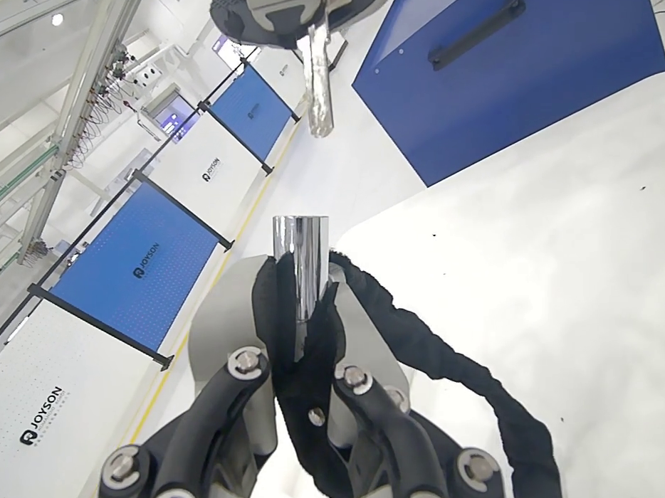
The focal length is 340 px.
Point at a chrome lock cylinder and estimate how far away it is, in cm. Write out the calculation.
Position in the image: (300, 250)
Edges: (300, 215), (300, 356)
Apparent size = 356 − 215 = 141 px
Physical size ≈ 4.8 cm
Distance = focal length × physical size ÷ apparent size = 340 × 4.8 ÷ 141 = 11.6 cm
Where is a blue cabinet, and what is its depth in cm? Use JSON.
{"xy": [509, 30], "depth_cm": 47.0}
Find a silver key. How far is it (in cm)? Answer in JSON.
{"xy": [317, 87], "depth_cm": 10.3}
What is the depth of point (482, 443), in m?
0.311
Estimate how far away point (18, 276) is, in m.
4.575
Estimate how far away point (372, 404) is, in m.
0.081
